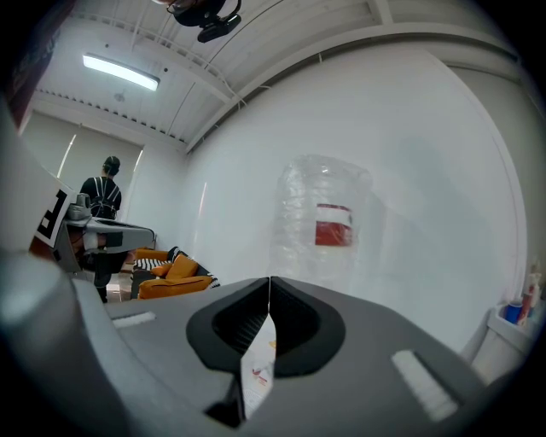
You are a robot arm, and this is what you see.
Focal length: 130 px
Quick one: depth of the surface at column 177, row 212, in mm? 2394 millimeters
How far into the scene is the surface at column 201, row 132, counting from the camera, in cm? 211.0 centimeters
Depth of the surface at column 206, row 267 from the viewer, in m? 1.151 meters
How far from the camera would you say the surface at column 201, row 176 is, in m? 1.750 meters
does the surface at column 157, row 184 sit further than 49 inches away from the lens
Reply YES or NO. YES
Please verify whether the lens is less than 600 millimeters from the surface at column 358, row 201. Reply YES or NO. YES
